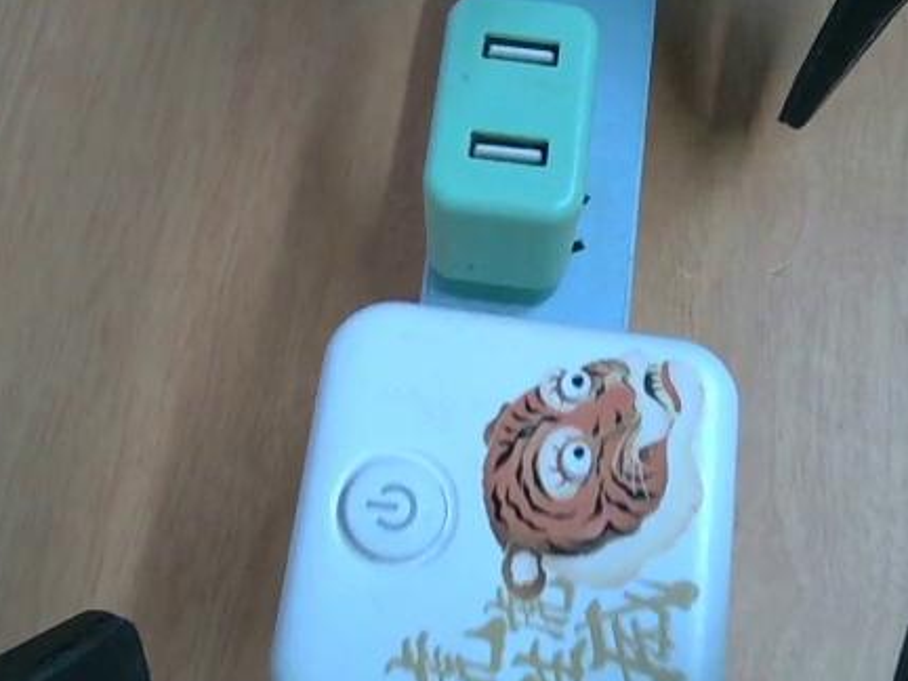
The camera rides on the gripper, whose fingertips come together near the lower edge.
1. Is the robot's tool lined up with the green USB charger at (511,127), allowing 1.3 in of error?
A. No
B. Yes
A
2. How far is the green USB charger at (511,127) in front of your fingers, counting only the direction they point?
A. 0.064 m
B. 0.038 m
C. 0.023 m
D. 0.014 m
A
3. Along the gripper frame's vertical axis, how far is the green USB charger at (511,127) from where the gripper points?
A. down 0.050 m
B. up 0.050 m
B
